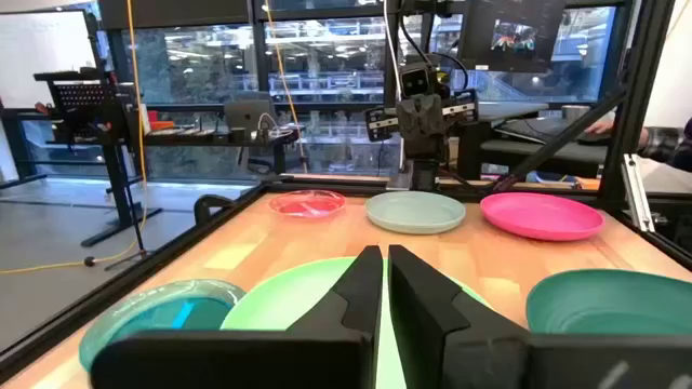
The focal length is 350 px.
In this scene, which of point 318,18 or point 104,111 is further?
point 318,18

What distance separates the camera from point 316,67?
9.358 feet

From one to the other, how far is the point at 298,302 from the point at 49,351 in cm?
24.3

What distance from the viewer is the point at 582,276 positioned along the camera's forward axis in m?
0.39

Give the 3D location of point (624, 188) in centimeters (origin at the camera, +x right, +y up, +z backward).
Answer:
(49.4, 1.7, -62.1)

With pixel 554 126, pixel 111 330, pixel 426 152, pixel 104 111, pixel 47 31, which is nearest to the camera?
pixel 111 330

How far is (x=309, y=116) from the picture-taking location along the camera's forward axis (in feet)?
9.80

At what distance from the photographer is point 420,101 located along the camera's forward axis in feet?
1.84

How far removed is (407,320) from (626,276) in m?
0.43

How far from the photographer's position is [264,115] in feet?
6.44

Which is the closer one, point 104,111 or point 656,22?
point 656,22

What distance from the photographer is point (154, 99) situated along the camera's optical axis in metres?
3.08

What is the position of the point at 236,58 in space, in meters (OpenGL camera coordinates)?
(-0.932, 1.151, -2.876)

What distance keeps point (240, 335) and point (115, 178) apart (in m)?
2.56

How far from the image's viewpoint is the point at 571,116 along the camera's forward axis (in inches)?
44.23

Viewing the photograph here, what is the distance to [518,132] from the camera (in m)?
0.95

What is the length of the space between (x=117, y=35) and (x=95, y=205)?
137.7cm
